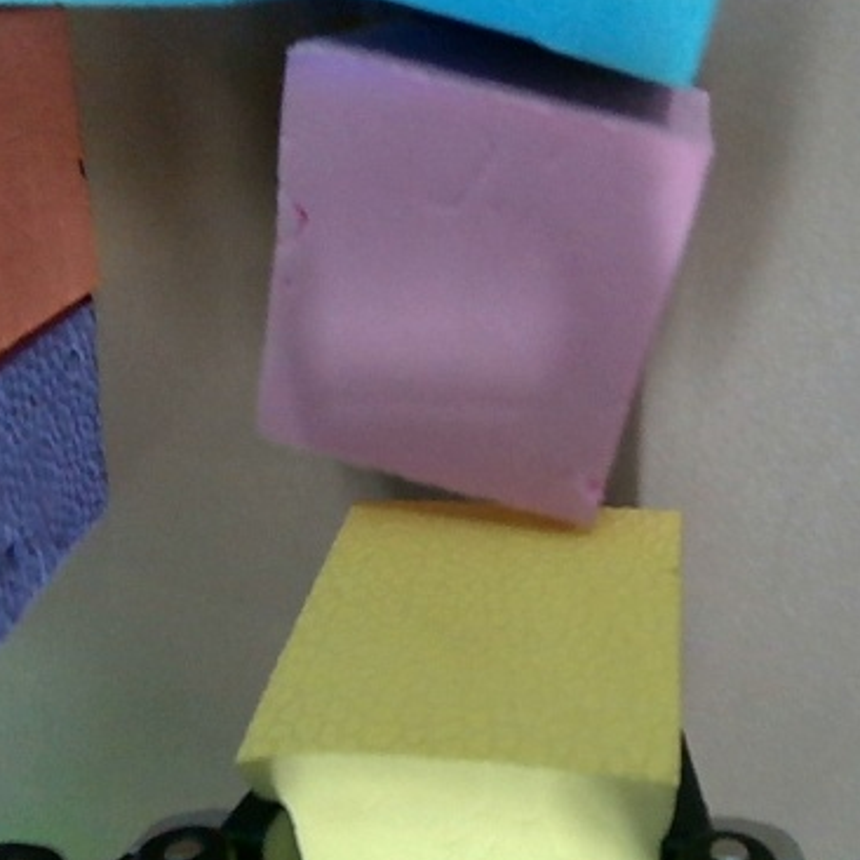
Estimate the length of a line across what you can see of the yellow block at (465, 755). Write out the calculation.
Real size ≈ 5.7 cm
Endpoints: (240, 755), (677, 755)
Size in the image = 677 - 240 = 437 px
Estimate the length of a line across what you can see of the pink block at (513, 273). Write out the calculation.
Real size ≈ 5.8 cm
Endpoints: (281, 212), (660, 313)
Size in the image = √((660 - 281)² + (313 - 212)²) = 392 px
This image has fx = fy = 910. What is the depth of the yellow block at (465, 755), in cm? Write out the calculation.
Depth = focal length × real size / size in the image = 910 × 5.7 / 437 = 11.9 cm
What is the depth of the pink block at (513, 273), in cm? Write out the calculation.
Depth = focal length × real size / size in the image = 910 × 5.8 / 392 = 13.5 cm
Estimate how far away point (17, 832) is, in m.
0.31
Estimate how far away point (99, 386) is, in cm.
22.1
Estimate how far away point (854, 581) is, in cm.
21.8
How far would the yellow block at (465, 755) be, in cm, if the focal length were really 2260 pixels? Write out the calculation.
Depth = focal length × real size / size in the image = 2260 × 5.7 / 437 = 29.5 cm
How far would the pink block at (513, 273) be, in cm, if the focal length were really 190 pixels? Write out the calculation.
Depth = focal length × real size / size in the image = 190 × 5.8 / 392 = 2.8 cm
